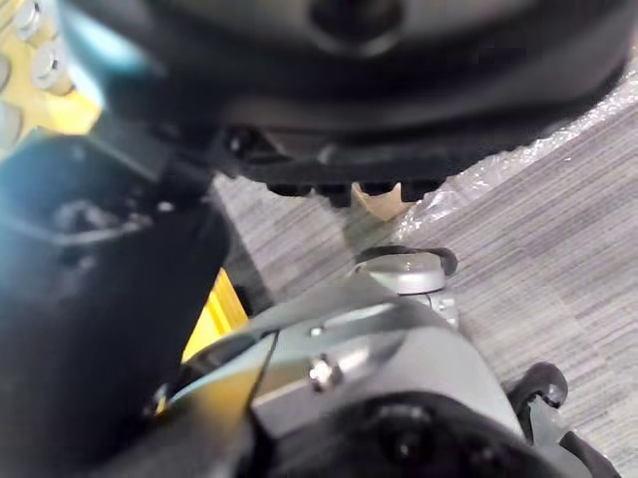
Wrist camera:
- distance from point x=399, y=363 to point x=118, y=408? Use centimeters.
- I'd say 4.9 cm.
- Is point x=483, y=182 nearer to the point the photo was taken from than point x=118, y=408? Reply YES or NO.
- NO
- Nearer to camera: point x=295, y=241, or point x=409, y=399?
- Point x=409, y=399 is closer to the camera.
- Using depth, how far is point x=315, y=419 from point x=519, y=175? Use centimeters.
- Approximately 62.2 cm.
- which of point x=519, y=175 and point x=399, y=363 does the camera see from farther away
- Point x=519, y=175.
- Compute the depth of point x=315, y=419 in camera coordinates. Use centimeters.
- 5.3 cm.
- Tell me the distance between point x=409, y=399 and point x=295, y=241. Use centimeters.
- Just about 63.0 cm.
